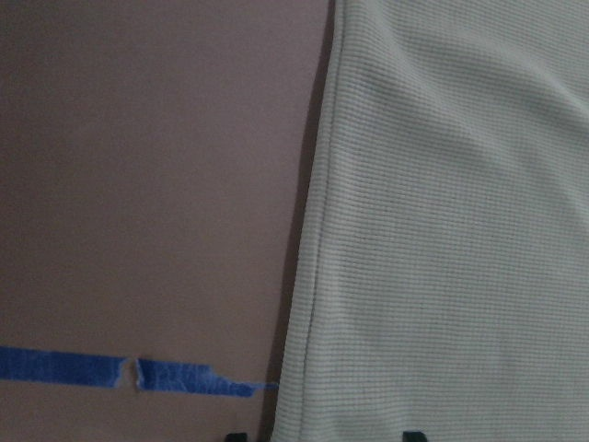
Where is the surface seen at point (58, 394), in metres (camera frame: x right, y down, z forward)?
(-0.076, 0.055, 0.136)

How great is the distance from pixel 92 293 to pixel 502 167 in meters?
0.170

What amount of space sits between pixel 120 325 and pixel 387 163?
0.115 metres

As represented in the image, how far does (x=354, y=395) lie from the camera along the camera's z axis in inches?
6.48

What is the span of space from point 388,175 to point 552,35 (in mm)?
108

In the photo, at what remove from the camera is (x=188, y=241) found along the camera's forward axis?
0.149m

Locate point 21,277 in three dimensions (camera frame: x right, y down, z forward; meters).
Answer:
(-0.086, 0.017, 0.134)

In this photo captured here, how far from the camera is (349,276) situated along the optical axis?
0.165 meters

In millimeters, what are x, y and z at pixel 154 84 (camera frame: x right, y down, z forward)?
(-48, -48, 147)

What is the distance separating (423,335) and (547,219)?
8.0cm

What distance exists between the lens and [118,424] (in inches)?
5.56

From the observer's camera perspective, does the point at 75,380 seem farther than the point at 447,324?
No

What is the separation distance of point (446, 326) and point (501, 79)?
0.109 meters

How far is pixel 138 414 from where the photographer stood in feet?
0.469

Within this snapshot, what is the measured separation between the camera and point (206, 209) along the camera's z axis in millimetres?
151

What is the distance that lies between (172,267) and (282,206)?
0.045 m

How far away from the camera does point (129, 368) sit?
0.143 meters

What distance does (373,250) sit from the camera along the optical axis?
0.553 ft

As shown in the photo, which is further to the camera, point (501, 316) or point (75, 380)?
point (501, 316)

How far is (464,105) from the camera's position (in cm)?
18.1

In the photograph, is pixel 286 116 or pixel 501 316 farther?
pixel 501 316
